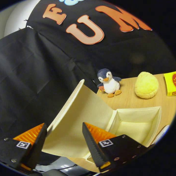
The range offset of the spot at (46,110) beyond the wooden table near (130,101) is 23.6 cm.
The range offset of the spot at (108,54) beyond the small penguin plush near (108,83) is 10.6 cm.
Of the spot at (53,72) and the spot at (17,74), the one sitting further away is the spot at (53,72).
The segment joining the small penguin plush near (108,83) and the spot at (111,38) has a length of 40.1 cm.
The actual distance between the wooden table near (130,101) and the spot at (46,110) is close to 74.4 cm.
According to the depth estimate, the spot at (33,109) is 60.2 cm from the camera.
